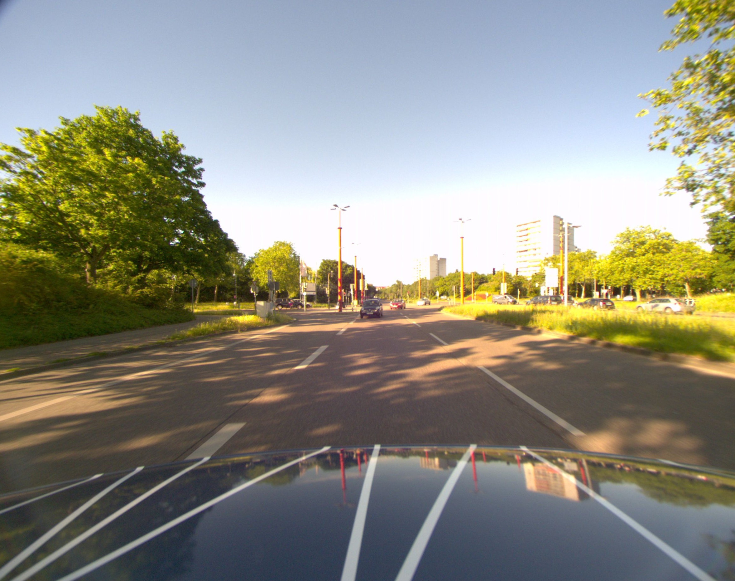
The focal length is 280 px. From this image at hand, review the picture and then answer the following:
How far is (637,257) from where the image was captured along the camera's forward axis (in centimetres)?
5296

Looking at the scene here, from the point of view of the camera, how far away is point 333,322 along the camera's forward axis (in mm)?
20175

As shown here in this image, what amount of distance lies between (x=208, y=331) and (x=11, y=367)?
5943 mm

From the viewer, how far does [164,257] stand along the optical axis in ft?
65.1

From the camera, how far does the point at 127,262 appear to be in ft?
54.5

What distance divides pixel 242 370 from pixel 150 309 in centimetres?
1454

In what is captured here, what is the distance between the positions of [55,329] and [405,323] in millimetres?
15519

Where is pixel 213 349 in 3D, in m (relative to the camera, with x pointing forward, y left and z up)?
(10.50, 5.61, -2.19)

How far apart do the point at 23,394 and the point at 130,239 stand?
11.4 meters

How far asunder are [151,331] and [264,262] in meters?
37.6

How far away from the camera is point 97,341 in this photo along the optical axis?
11536 millimetres

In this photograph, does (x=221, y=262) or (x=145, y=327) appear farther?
(x=221, y=262)

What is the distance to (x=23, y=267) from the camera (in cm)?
1184

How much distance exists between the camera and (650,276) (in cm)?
5201

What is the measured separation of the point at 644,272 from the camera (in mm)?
53103

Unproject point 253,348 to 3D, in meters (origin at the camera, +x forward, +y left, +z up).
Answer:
(10.39, 4.11, -2.13)

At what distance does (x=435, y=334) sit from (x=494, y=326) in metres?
3.95

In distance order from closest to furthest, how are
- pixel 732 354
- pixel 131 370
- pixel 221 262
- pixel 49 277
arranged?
pixel 732 354 < pixel 131 370 < pixel 49 277 < pixel 221 262

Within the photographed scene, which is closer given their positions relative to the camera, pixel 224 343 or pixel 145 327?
pixel 224 343

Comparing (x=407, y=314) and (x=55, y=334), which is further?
(x=407, y=314)

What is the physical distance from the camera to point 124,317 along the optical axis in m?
14.8

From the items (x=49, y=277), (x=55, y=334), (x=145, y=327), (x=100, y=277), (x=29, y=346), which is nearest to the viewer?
(x=29, y=346)

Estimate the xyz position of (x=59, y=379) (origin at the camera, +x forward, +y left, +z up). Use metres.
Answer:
(7.00, 7.37, -2.15)
